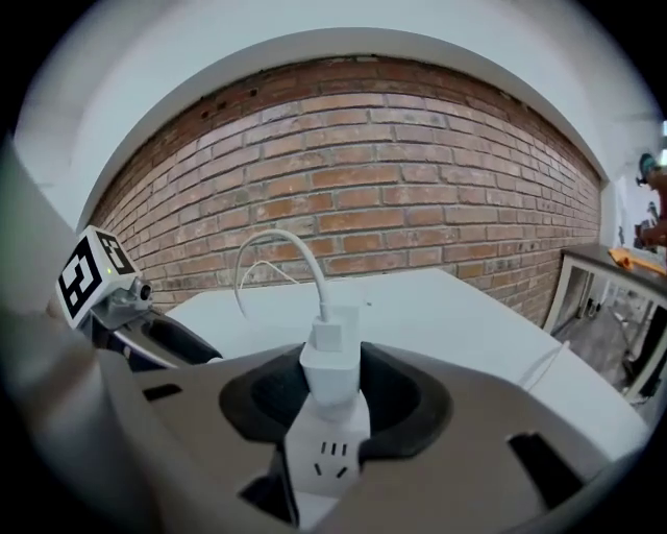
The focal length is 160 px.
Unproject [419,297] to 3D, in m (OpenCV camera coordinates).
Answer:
(0.170, 0.064, 0.291)

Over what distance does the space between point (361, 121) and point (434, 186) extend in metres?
0.272

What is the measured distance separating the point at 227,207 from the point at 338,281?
0.402m

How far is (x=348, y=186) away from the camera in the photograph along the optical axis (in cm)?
38.7

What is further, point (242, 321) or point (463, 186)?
point (463, 186)

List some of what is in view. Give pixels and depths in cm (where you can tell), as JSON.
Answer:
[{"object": "brick wall", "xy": [366, 198], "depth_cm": 39.3}, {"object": "strip", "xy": [328, 452]}, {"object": "charger", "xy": [330, 370], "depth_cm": 7.8}]

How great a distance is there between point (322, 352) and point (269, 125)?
55.4 cm

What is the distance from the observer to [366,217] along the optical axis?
406mm

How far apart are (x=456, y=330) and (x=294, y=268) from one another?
15.87 inches

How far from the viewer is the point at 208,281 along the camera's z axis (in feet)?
1.543

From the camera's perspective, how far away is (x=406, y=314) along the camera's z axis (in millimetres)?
248

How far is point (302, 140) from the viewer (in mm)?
357

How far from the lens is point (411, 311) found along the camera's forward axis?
25.4 centimetres

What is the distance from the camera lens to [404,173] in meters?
0.371

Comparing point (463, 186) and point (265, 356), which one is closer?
point (265, 356)

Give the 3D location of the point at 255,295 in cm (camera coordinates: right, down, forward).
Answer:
(-22.2, 8.4, 41.0)

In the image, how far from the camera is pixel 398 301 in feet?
0.955

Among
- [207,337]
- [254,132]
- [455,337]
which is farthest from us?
[254,132]
